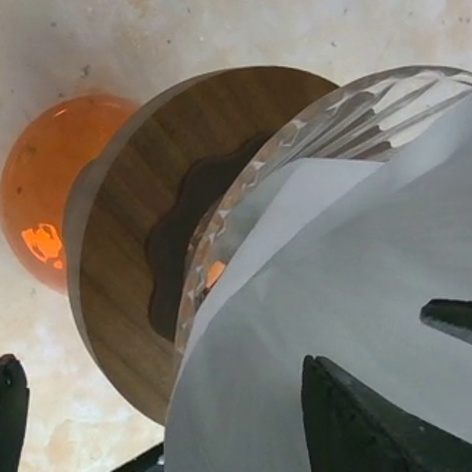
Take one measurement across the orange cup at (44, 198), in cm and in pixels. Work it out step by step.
Physical size ≈ 7.8 cm
Edges: (20, 261), (87, 94)
Size in the image = √((87 - 20)² + (261 - 94)²) = 180 px
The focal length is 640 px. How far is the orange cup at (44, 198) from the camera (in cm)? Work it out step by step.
Depth = focal length × physical size / size in the image = 640 × 7.8 / 180 = 27.7 cm
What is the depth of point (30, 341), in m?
0.298
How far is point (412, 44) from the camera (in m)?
0.340
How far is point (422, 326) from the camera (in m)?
0.136
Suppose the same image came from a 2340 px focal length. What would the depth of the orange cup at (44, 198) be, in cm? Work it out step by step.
Depth = focal length × physical size / size in the image = 2340 × 7.8 / 180 = 101.4 cm
